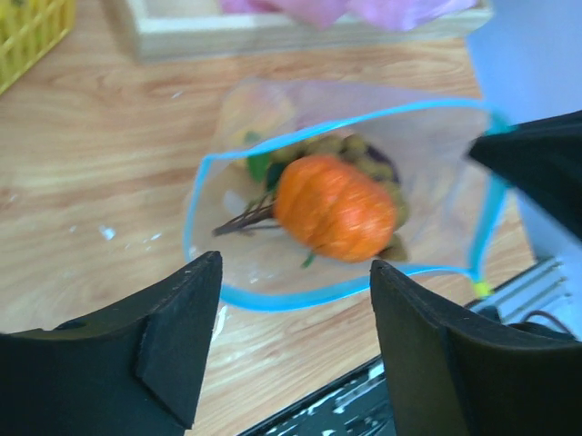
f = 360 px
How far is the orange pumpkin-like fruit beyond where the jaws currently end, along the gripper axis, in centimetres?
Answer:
5.2cm
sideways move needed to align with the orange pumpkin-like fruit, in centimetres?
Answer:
right 2.0cm
